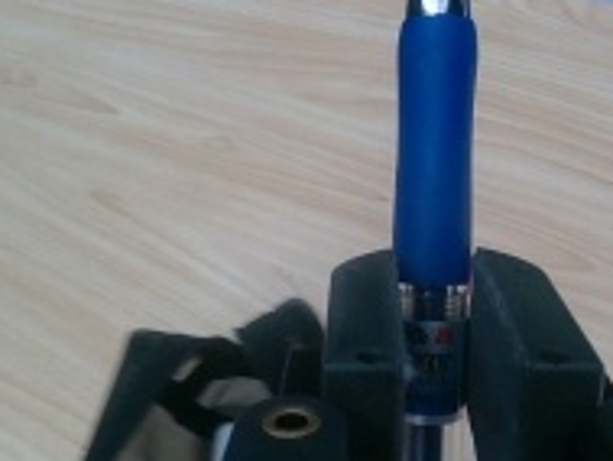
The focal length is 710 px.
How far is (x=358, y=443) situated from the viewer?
2.95 inches

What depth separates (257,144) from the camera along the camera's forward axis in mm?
377

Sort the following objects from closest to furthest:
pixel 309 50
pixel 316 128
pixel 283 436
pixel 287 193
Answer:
1. pixel 283 436
2. pixel 287 193
3. pixel 316 128
4. pixel 309 50

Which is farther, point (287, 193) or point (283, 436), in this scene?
point (287, 193)

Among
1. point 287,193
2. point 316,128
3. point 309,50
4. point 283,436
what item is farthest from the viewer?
point 309,50

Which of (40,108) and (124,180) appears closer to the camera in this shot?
(124,180)

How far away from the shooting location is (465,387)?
96 millimetres

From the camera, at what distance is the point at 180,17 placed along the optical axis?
0.475 metres

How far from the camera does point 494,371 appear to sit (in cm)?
8.3

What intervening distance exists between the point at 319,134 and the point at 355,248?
0.268 feet

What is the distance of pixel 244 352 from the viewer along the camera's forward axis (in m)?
0.238

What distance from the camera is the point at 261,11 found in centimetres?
46.2

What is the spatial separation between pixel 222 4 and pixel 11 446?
308 mm

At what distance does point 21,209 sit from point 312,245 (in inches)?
6.33

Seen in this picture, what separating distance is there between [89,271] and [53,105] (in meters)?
0.140

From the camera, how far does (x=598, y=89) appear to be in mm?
357

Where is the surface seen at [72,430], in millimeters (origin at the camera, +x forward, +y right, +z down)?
(283, -92, 80)

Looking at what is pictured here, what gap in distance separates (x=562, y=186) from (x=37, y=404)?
0.812ft

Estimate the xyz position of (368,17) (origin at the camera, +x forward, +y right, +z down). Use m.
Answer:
(0.435, 0.038, -0.128)

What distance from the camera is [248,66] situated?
42.6 cm

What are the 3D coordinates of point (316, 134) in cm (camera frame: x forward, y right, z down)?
(37.4, 0.6, -4.9)

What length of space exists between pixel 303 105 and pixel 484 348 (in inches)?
12.43
